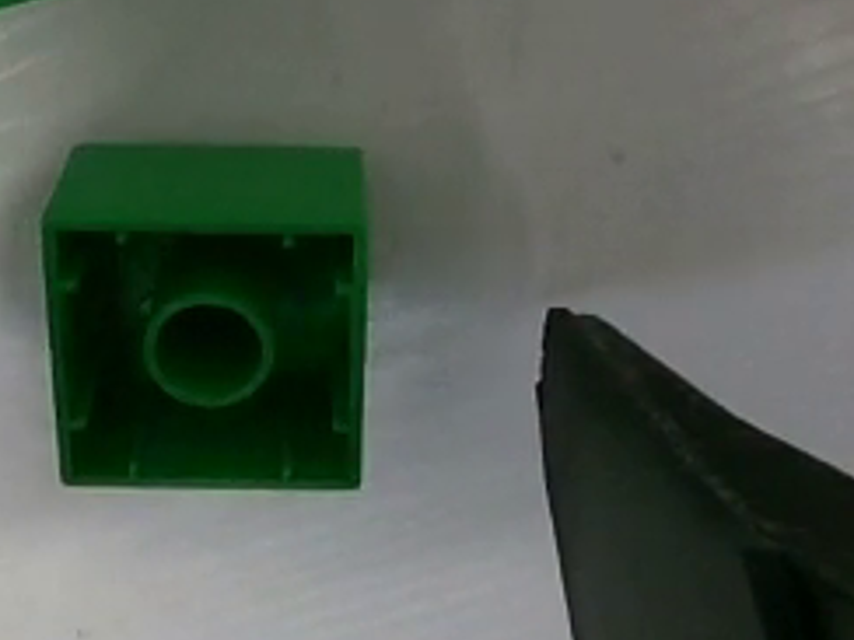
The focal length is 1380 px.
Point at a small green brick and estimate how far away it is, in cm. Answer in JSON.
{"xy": [208, 264], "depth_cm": 14.0}
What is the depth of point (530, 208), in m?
0.156
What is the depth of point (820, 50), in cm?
14.8
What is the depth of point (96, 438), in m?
0.145
